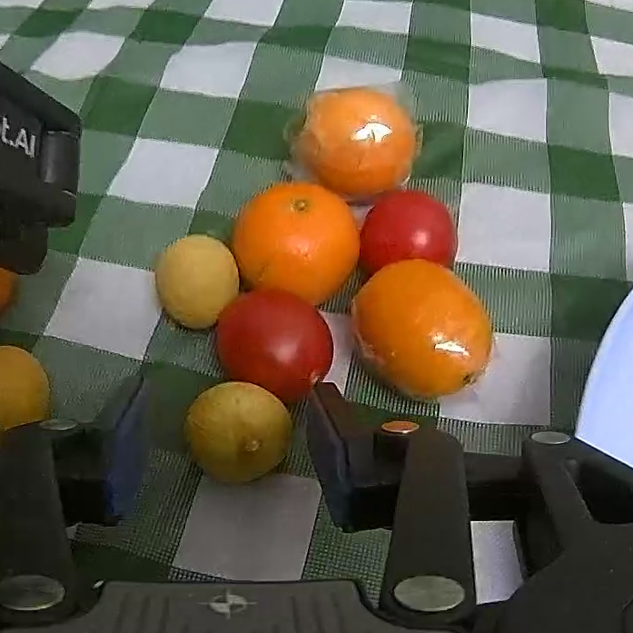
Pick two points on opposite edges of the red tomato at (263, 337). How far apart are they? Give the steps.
Actual span: about 3.3 cm
Opposite edges: (220, 318), (330, 366)
Apparent span = sqrt((330 - 220)^2 + (366 - 318)^2) = 120 px
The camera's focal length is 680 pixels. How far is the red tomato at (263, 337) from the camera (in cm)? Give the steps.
Distance = focal length * actual span / apparent span = 680 * 3.3 / 120 = 18.7 cm
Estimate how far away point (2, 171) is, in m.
0.09
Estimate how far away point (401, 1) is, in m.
0.31
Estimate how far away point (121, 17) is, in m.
0.31
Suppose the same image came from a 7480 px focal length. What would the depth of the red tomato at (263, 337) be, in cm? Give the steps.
Distance = focal length * actual span / apparent span = 7480 * 3.3 / 120 = 205.7 cm
